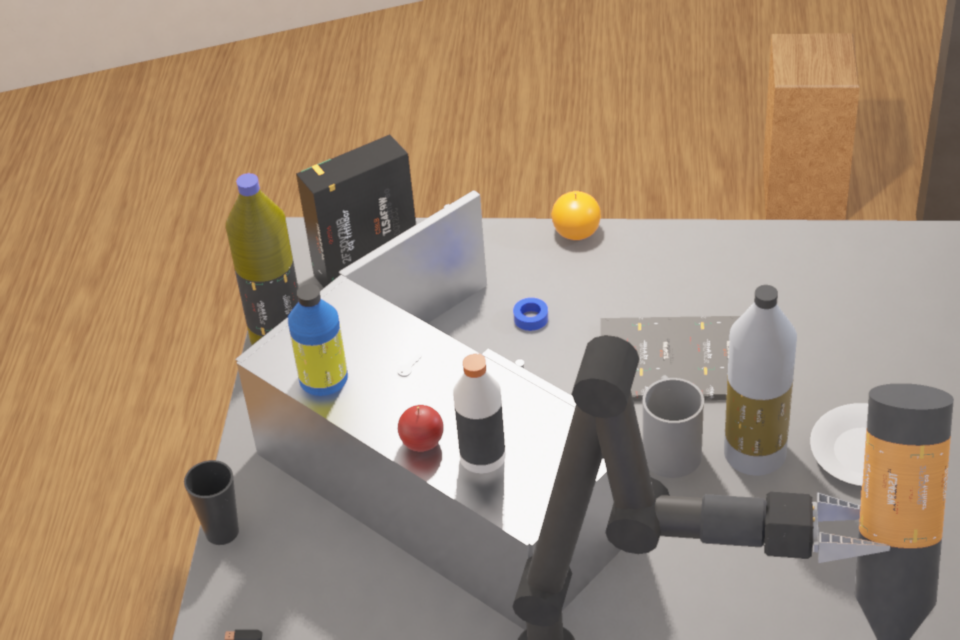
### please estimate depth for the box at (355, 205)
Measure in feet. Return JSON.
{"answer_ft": 8.9}

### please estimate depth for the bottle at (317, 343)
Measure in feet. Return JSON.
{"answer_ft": 7.6}

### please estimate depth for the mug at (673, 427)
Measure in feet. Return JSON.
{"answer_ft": 7.9}

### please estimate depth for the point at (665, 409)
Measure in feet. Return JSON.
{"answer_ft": 8.2}

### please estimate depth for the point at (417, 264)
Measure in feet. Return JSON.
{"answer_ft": 8.7}

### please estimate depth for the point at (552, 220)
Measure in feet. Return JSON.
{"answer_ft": 9.3}

